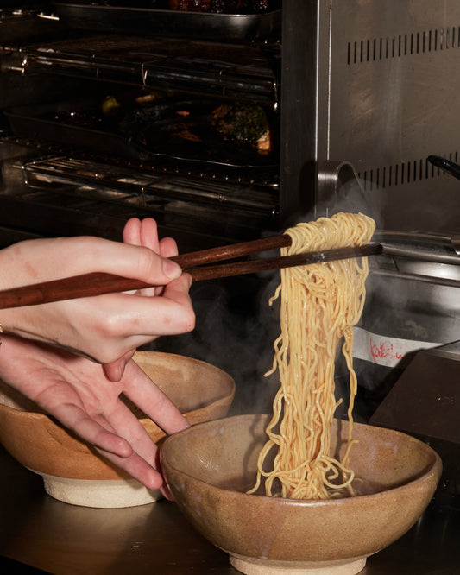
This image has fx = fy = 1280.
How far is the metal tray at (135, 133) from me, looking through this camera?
1.529 m
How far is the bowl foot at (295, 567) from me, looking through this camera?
0.846 m
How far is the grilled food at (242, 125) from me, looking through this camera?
1.431 m
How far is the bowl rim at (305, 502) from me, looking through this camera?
0.806 m
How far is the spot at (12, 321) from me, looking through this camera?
0.839 m
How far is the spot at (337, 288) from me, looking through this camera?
0.975 m
